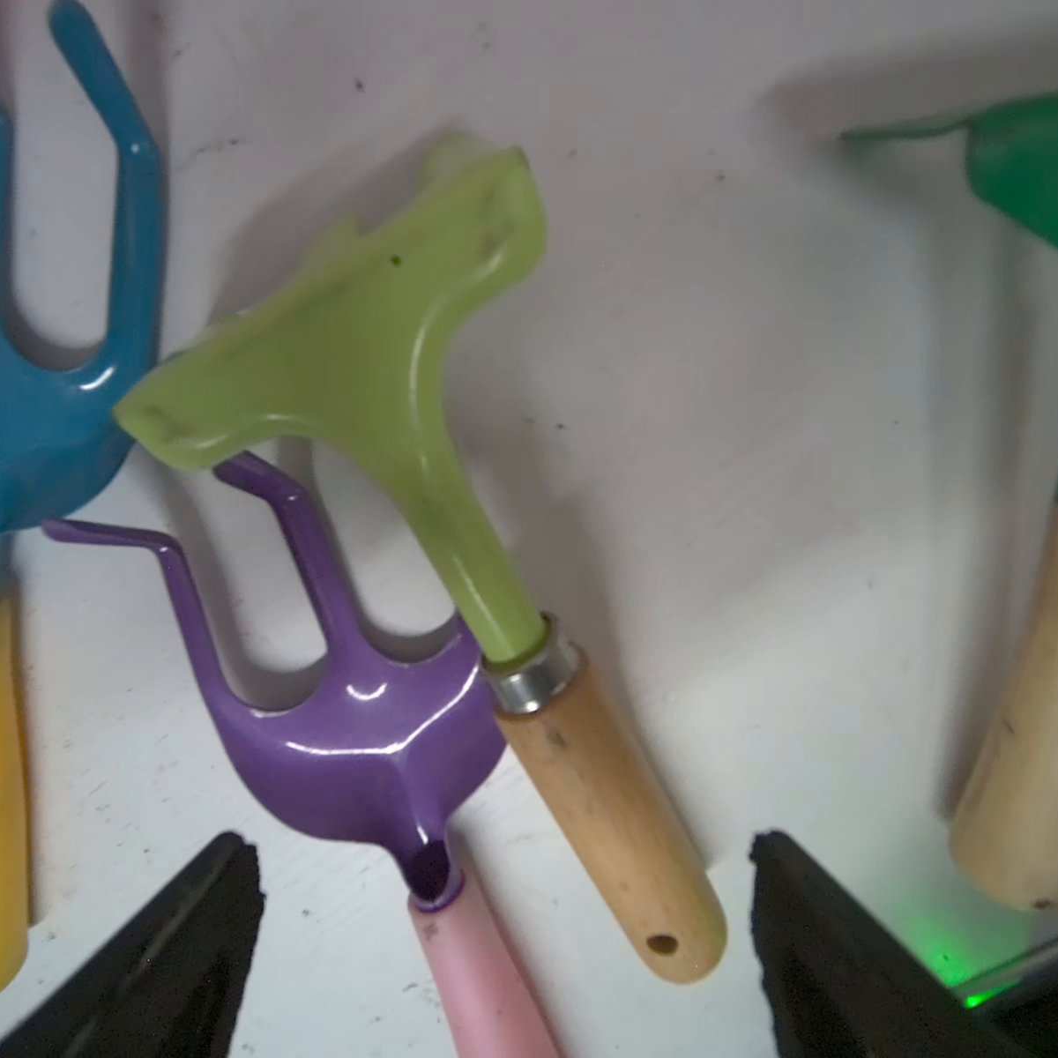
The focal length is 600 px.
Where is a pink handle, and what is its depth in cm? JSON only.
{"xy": [489, 1004], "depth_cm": 14.5}
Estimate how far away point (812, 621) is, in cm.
13.2
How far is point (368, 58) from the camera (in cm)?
11.1
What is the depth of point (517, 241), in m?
0.090
